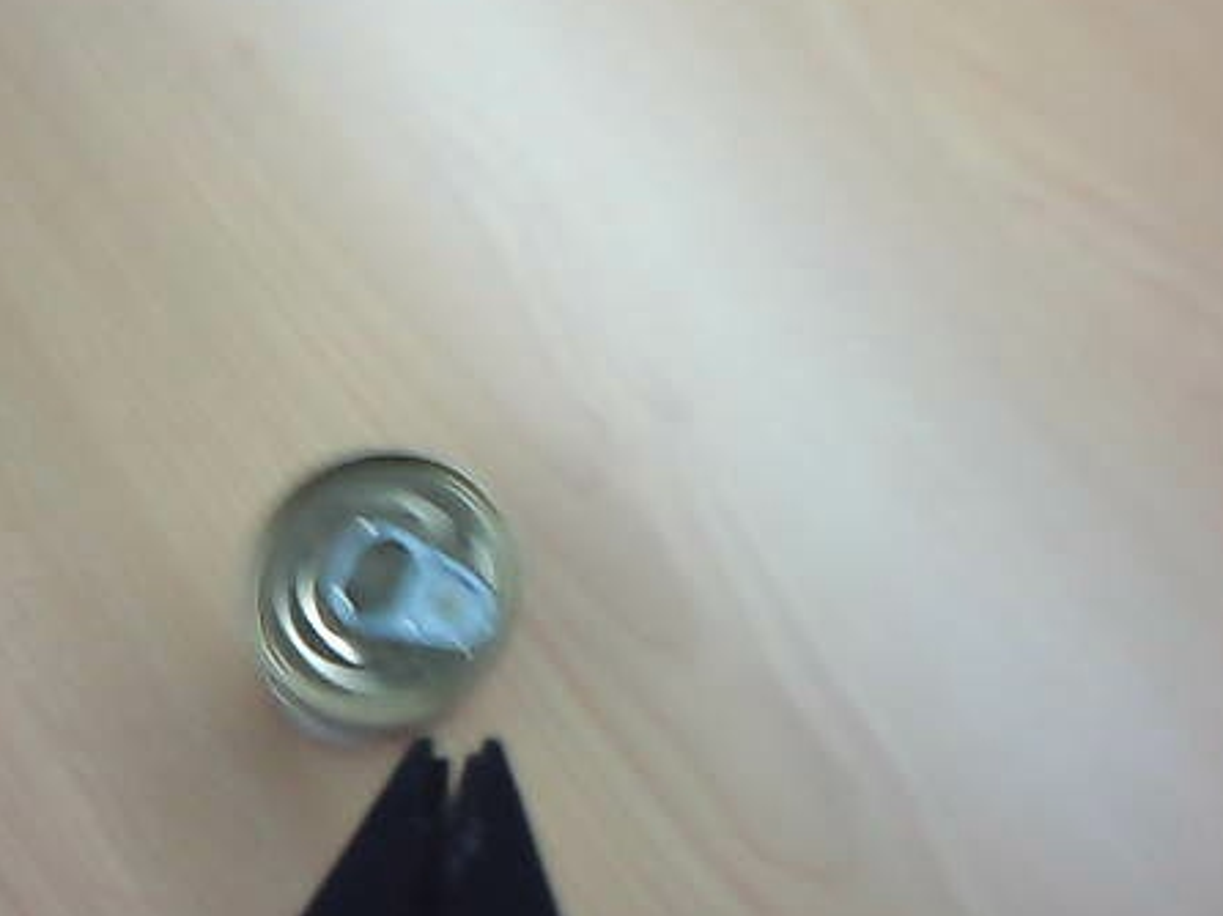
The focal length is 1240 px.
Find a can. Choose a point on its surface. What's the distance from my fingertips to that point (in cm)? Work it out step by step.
Where the fingertips would meet: pixel (461, 794), depth ≈ 9.6 cm
Can: pixel (388, 566), depth ≈ 25.4 cm
Forward = object depth - fingertip depth = 25.4 - 9.6 = 15.8 cm
Right of the fingertips ≈ -3.0 cm
Down from the fingertips ≈ 1.5 cm
Distance = √(forward² + right² + down²) = √(15.8² + (-3.0)² + 1.5²) = 16.2 cm
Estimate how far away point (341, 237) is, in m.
0.358
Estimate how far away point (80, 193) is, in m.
0.350
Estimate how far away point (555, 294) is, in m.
0.363
